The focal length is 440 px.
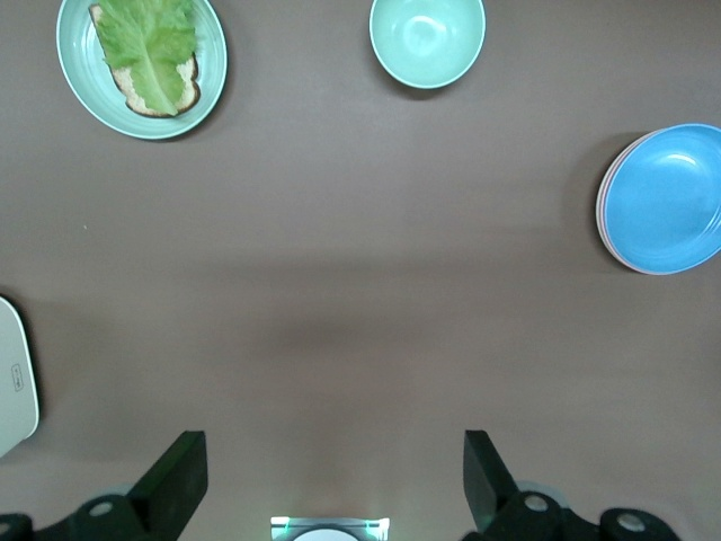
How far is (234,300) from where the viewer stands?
0.624 meters

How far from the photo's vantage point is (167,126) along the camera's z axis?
1.828 feet

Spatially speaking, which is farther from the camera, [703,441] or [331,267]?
[703,441]

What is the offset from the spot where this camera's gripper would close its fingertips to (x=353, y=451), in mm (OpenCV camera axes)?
(-7, 216, 525)

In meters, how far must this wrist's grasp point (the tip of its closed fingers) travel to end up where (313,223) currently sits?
0.461

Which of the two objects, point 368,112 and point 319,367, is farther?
point 319,367

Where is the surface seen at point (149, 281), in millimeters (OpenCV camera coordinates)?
(-304, 8, 614)

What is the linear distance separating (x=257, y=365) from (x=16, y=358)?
13.04 inches

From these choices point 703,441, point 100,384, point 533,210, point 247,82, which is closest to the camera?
point 247,82

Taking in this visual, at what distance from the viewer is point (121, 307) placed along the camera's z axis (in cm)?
62.2

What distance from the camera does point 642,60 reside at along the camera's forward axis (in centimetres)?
56.5

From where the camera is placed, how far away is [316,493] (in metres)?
0.707

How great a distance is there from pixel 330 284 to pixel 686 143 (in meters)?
0.515

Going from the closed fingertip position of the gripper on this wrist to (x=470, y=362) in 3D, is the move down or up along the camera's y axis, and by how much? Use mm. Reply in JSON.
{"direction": "down", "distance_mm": 69}

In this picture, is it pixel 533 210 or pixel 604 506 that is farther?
pixel 604 506

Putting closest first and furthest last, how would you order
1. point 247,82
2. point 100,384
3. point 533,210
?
point 247,82
point 533,210
point 100,384

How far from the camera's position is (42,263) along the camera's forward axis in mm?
604

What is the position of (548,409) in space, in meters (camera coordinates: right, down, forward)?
(0.289, 0.211, 0.683)

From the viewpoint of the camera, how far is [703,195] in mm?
598

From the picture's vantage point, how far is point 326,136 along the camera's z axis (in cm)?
57.6

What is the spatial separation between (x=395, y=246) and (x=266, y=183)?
0.197 meters

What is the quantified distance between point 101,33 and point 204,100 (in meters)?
0.133

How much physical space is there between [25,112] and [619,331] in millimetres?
878

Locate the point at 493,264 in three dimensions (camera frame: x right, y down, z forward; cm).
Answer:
(18.6, -1.6, 62.4)

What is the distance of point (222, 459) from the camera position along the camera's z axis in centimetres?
68.7

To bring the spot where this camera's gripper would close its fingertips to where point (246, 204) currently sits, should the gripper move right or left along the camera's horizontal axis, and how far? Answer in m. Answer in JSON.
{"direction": "left", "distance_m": 0.150}

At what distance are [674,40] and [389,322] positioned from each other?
528mm
